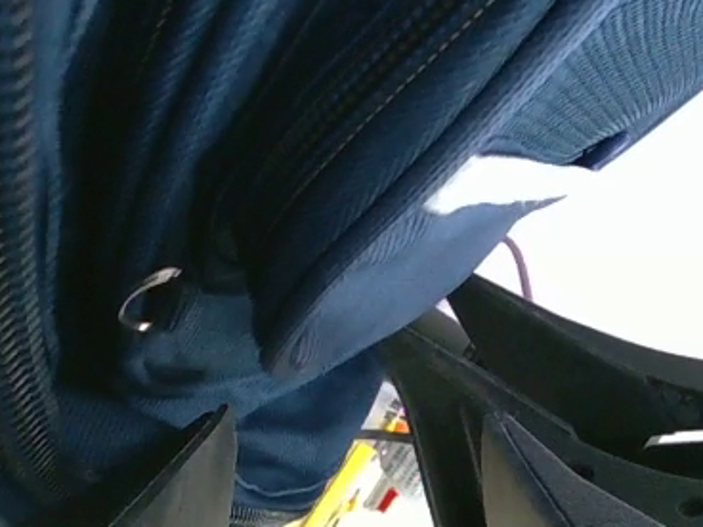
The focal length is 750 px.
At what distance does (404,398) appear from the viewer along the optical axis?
0.832ft

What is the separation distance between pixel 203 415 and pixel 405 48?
82mm

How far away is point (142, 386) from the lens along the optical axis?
133 mm

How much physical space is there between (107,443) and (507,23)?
9.2cm

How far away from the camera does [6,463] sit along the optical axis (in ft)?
0.37

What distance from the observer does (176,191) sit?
0.357 ft

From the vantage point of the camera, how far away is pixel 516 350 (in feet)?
0.87

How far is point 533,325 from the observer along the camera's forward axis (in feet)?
0.84

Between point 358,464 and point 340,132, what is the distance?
76.5 cm

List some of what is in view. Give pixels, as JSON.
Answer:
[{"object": "yellow pencil", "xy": [318, 526]}]

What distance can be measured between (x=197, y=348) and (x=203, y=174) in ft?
0.13

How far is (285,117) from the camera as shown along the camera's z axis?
0.353ft

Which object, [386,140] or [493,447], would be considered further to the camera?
[493,447]

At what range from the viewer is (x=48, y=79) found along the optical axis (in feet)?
0.25

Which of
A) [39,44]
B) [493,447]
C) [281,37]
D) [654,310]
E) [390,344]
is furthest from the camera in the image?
[654,310]

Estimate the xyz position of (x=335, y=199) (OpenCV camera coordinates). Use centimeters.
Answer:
(-0.2, -0.9, 10.9)

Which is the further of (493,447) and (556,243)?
(556,243)

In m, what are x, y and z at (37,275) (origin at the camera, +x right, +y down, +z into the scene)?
(-0.038, 0.002, 0.093)
